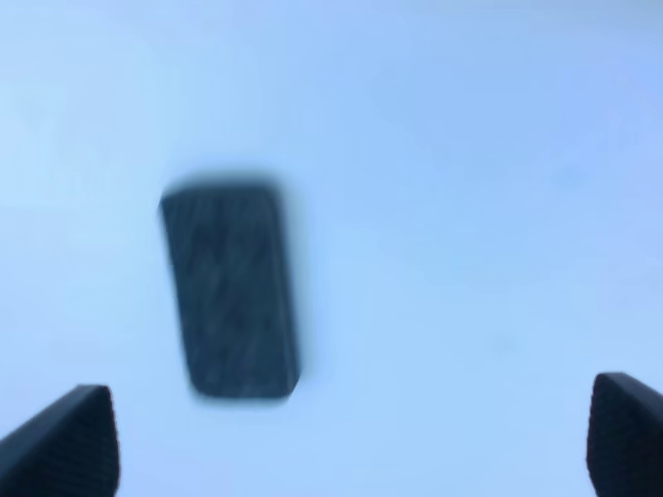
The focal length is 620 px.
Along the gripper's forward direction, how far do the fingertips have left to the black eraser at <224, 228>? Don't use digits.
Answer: seventeen centimetres
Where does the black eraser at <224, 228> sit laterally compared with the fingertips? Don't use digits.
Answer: left five centimetres
